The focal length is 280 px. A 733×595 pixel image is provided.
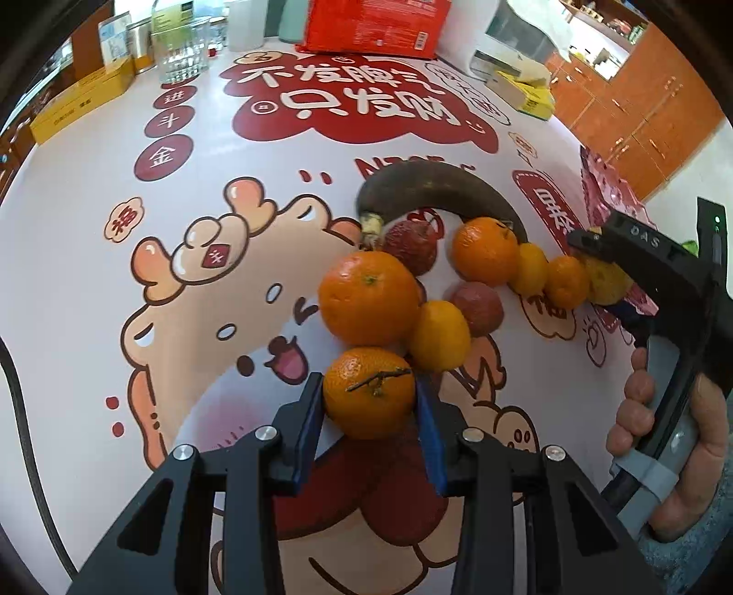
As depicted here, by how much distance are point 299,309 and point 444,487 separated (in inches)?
4.29

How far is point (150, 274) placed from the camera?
12.8 cm

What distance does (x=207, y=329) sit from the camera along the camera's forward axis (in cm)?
12.7

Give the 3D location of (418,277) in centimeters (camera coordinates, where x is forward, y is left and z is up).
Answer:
(16.8, -3.3, 2.0)

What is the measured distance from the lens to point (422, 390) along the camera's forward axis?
0.331 feet

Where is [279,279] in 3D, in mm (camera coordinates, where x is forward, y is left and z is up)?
(146, 46, 17)

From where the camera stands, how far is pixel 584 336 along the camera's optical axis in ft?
0.63

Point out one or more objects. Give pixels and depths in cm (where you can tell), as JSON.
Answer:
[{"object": "counter", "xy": [83, 284]}, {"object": "large orange", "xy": [369, 299], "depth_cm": 11.6}, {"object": "yellow kumquat", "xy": [439, 335], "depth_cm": 12.6}, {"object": "small stemmed mandarin", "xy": [369, 392], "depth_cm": 9.6}]

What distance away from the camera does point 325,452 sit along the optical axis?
0.12 meters

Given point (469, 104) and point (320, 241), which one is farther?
point (469, 104)

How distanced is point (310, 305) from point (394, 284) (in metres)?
0.05

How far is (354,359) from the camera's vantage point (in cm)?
10.8

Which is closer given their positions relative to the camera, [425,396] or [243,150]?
[425,396]

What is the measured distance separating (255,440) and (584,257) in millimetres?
242

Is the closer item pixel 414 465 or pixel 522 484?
pixel 522 484

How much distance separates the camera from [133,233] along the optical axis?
133 mm

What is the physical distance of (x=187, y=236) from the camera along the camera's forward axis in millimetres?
142

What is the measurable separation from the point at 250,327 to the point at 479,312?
4.67 inches
